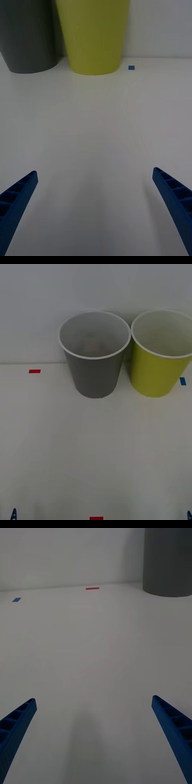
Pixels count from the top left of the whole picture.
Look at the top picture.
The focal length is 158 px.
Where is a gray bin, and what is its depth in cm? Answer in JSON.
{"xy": [27, 36], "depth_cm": 40.3}
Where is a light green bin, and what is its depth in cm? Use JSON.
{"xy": [94, 36], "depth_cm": 37.2}
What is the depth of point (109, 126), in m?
0.267
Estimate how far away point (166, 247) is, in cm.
13.6
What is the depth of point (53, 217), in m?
0.157
